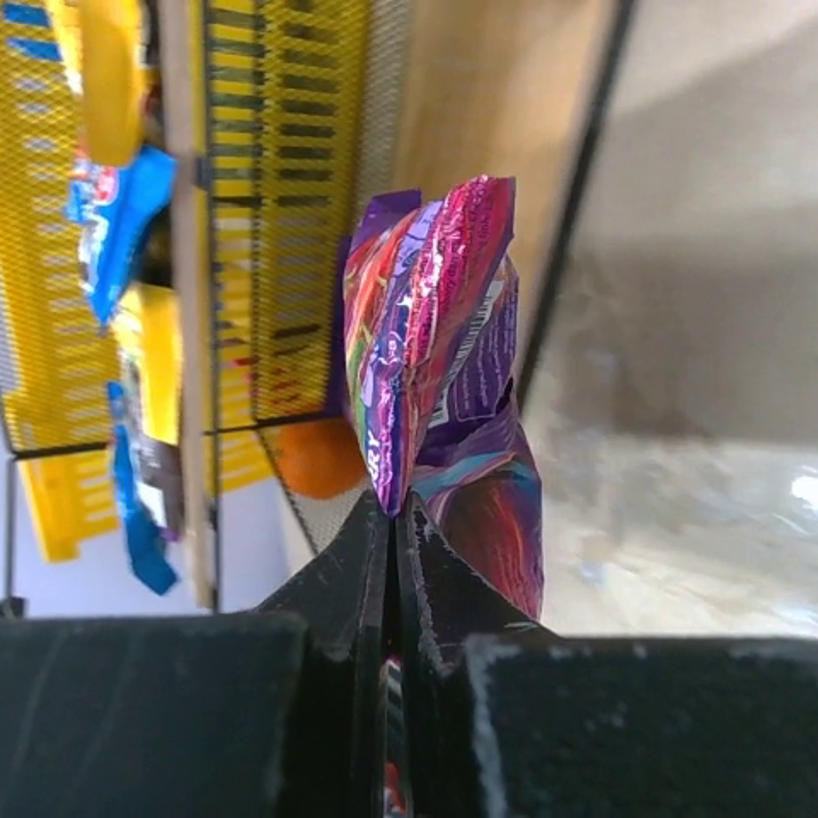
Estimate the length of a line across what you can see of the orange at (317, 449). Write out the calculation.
Physical size ≈ 6.0 cm
Edges: (313, 421), (325, 498)
Apparent size = √((325 - 313)² + (498 - 421)²) = 78 px
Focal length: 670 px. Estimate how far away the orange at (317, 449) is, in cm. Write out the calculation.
Depth = focal length × physical size / apparent size = 670 × 6.0 / 78 = 51.5 cm
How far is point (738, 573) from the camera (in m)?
0.244
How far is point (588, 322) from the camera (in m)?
0.293
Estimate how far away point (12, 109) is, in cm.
34.3
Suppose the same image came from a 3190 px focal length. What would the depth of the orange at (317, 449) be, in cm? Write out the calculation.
Depth = focal length × physical size / apparent size = 3190 × 6.0 / 78 = 245.4 cm
